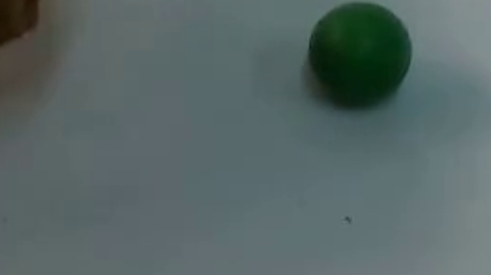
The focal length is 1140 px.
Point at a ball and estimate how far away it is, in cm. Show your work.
Pixel: (358, 42)
Edges: (359, 2), (359, 105)
Apparent span = 105 - 2 = 103 px
Physical span ≈ 4.4 cm
Distance = focal length × physical span / apparent span = 1140 × 4.4 / 103 = 48.7 cm
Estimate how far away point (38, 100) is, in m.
0.516
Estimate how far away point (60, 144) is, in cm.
49.8
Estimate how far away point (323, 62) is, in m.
0.487
